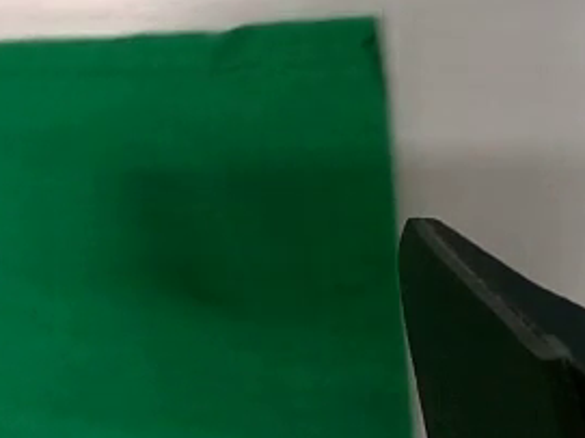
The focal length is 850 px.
- Could you check if point <443, 91> is closer to the camera than 0.4 metres?
- yes
- How far does the camera sit from point <570, 320>? Report lengths in metres.
- 0.102 metres
- What distance is there between point <152, 184> and point <570, 320>? Report lengths in metres.
- 0.115 metres
